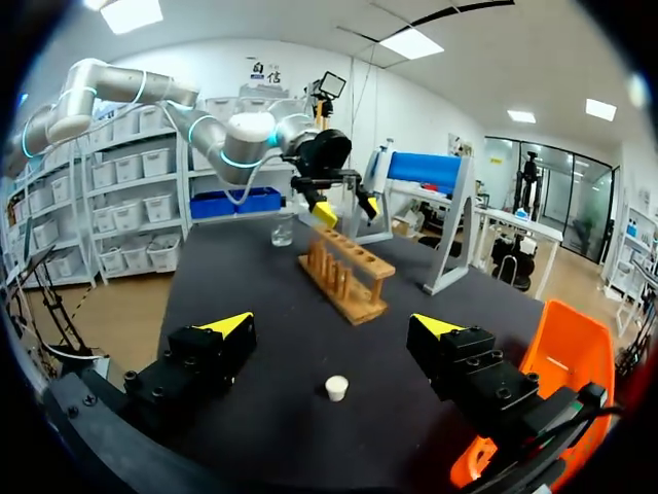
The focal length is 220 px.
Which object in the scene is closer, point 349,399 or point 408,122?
point 349,399

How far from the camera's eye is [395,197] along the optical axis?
328.1 centimetres

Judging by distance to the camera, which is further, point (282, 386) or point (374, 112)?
point (374, 112)

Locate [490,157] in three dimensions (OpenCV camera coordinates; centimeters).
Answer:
(429.3, -225.7, 445.0)

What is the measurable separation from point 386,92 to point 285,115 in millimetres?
3168

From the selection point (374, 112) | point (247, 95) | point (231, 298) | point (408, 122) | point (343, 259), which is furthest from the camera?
point (408, 122)

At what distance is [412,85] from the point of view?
9.404 feet

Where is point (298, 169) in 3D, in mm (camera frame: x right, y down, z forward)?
(-67, -137, 398)

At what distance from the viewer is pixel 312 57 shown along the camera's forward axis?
2.031 meters

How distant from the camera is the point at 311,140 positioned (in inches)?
14.80

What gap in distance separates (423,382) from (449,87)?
429.6 centimetres

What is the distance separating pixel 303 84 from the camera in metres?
2.145

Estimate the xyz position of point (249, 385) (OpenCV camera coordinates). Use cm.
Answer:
(-9.7, 16.6, 19.5)

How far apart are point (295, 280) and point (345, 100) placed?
283.6 centimetres

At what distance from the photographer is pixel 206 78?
1.578 metres

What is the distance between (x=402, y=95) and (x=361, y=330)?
3737 mm

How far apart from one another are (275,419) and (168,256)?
192.4 centimetres

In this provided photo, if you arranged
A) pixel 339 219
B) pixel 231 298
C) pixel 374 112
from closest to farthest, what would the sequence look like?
pixel 231 298 < pixel 339 219 < pixel 374 112

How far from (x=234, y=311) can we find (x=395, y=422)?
11.33 inches

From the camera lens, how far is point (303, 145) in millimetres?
375

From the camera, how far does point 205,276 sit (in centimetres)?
41.0

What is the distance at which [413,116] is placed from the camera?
10.117 ft
